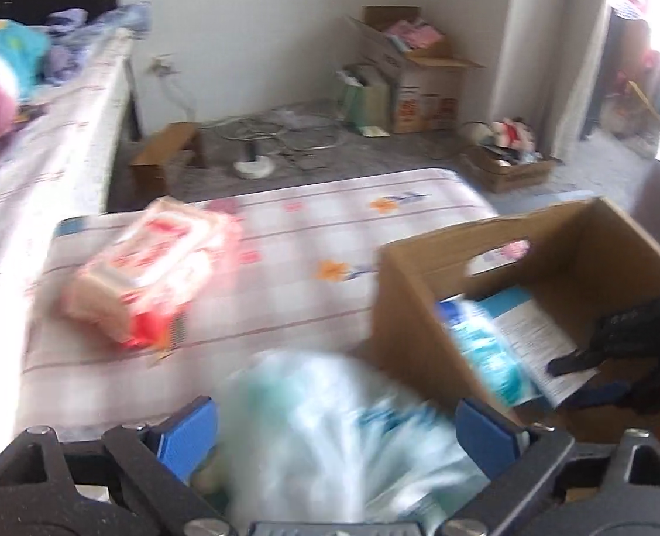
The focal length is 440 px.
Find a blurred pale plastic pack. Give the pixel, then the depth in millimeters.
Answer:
(332, 446), 223 millimeters

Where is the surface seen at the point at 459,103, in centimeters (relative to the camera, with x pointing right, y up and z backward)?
(53.1, 68.8, -167.1)

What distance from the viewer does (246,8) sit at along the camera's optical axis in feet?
5.020

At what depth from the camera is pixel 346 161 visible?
153.8cm

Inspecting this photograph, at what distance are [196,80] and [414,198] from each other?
147.0 cm

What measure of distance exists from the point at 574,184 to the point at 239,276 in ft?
5.004

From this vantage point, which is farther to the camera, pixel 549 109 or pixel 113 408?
pixel 549 109

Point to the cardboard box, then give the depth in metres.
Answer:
(414, 305), 0.308 metres

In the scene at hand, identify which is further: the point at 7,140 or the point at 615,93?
the point at 615,93

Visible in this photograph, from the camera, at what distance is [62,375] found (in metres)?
0.366

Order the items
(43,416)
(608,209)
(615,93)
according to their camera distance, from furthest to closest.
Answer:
(615,93), (608,209), (43,416)

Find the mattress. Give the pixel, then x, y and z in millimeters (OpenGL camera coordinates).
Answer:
(273,229), at (-69, 48, -532)

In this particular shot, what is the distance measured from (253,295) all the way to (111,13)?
1442mm

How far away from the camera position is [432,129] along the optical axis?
68.52 inches

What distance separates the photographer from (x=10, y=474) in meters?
0.066

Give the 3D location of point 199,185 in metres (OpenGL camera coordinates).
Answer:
(-0.444, 0.286, -1.432)

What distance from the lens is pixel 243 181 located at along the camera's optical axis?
4.749 ft

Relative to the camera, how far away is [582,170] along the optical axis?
5.217ft

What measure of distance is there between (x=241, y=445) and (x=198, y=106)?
5.922ft

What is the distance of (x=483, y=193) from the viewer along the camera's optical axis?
1412mm

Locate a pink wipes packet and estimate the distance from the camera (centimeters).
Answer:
(156, 267), 40.9 centimeters
